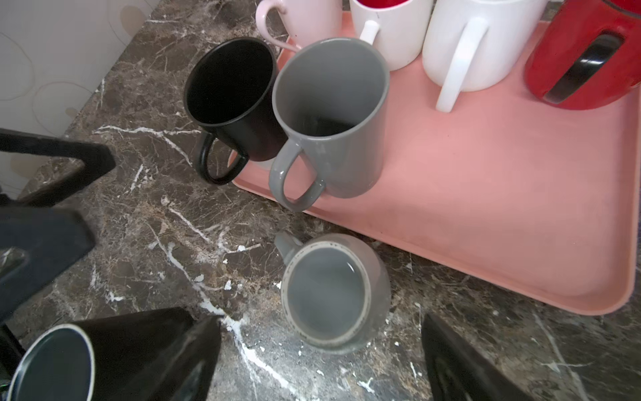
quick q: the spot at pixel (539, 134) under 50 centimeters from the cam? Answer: yes
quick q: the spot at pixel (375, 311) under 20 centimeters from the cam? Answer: yes
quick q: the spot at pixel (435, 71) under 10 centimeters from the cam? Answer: no
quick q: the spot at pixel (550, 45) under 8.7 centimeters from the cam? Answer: no
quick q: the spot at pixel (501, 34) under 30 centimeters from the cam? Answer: yes
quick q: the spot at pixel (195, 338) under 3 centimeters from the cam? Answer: no
